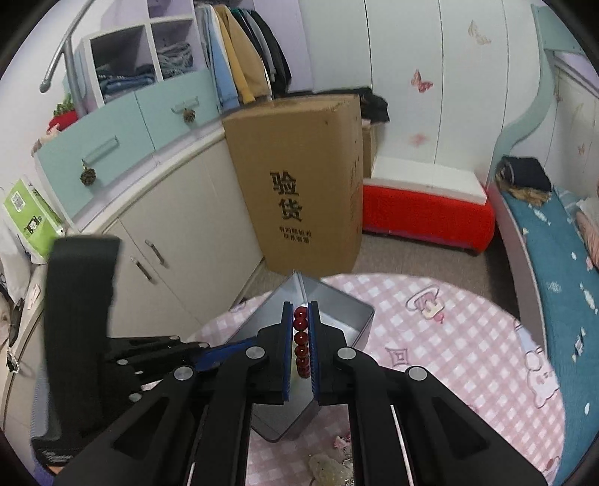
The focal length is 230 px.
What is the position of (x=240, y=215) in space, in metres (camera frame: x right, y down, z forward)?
(-0.266, -0.155, 0.983)

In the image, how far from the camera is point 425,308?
24.8cm

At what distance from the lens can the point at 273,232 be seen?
1045 millimetres

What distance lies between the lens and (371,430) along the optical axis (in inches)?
1.75

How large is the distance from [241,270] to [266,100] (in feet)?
2.773

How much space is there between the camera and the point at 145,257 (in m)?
0.584

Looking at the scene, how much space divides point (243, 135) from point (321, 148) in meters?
0.286

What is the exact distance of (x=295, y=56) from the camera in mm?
933

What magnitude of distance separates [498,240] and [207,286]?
66.40 inches

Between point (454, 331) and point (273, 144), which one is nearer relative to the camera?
point (454, 331)

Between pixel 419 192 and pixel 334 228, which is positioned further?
pixel 419 192

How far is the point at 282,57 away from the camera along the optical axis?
0.900m

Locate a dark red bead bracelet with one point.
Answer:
(301, 338)

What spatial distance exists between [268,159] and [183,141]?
345mm

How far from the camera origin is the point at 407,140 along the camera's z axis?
3.738ft

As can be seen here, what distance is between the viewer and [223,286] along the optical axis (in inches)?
38.26

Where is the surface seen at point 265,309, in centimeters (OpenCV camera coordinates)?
(-3.5, 5.8, 22.0)

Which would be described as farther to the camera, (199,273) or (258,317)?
(199,273)
